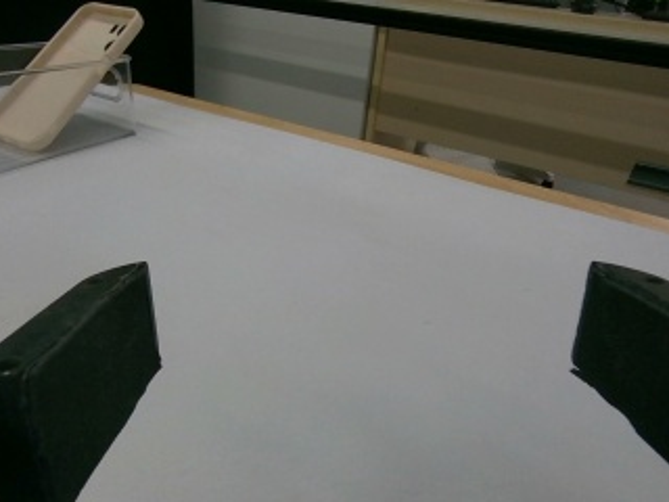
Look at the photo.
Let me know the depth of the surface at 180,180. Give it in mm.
Approx. 370 mm
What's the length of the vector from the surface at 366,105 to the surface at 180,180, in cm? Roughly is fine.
Approx. 127 cm
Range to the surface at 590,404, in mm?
Approx. 211 mm
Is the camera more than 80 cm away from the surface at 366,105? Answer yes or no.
Yes
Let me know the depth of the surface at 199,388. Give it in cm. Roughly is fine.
Approx. 20 cm
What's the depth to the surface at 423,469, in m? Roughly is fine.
Approx. 0.18 m
